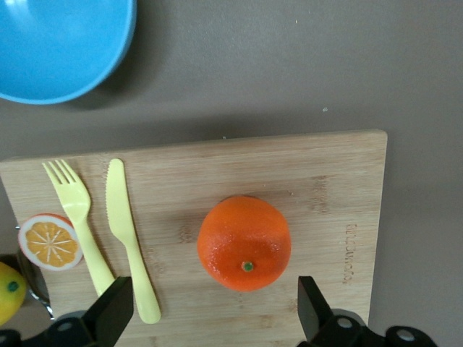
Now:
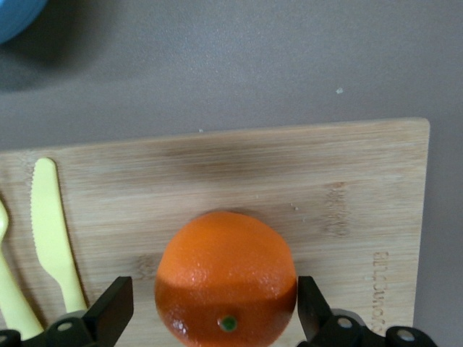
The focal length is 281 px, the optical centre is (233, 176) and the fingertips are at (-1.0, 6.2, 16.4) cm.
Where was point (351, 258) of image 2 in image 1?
[330, 228]
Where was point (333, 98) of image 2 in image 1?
[320, 115]
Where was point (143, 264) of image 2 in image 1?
[183, 232]
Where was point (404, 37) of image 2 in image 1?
[372, 71]
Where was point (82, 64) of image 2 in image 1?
[139, 90]
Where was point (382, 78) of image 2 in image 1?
[355, 100]
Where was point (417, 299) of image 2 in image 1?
[376, 257]
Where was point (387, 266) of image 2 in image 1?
[355, 234]
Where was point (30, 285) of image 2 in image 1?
[103, 246]
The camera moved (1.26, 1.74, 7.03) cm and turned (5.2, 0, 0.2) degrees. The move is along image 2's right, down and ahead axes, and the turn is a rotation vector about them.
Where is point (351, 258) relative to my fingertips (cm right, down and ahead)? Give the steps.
In image 1: (330, 228)
Lens distortion: small
Corrected for the turn = (330, 228) rotated by (-5.2, 0, -0.2) degrees = (332, 255)
Parallax in x = 332 - 351 = -19 px
Pixels from centre = 332 - 233 = 99 px
Depth = (focal length * move right - pixels from centre * move ahead) / parallax = (281 * 1.26 - 99 * 7.03) / (-19) = (354.06 - 695.97) / (-19) = -341.91 / (-19) = 18.0 cm
Right of the camera = (x - centre x) * depth / focal length = (351 - 233) * 18.0 / 281 = 7.6 cm
Down from the camera = (y - centre y) * depth / focal length = (258 - 176) * 18.0 / 281 = 5.3 cm
Offset = (right, down, depth) - fingertips = (7.6, 5.3, 18.0) - (-1.0, 6.2, 16.4) = (8.6, -0.9, 1.6) cm
If I closed now, would that point be between the fingertips? no
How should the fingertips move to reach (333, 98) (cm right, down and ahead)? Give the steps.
In image 1: (320, 115)
Lens distortion: small
Corrected for the turn = (320, 115) rotated by (-5.2, 0, -0.2) degrees = (318, 141)
Parallax in y = 141 - 98 = 43 px
Pixels from centre = 141 - 176 = -35 px
Depth = (focal length * move down - pixels from centre * move ahead) / parallax = (281 * 1.74 - (-35) * 7.03) / 43 = (488.94 - (-246.05)) / 43 = 734.99 / 43 = 17.1 cm
Right of the camera = (x - centre x) * depth / focal length = (333 - 233) * 17.1 / 281 = 6.1 cm
Down from the camera = (y - centre y) * depth / focal length = (98 - 176) * 17.1 / 281 = -4.7 cm
Offset = (right, down, depth) - fingertips = (6.1, -4.7, 17.1) - (-1.0, 6.2, 16.4) = (7.1, -10.9, 0.7) cm
If I closed now, would that point be between the fingertips? no
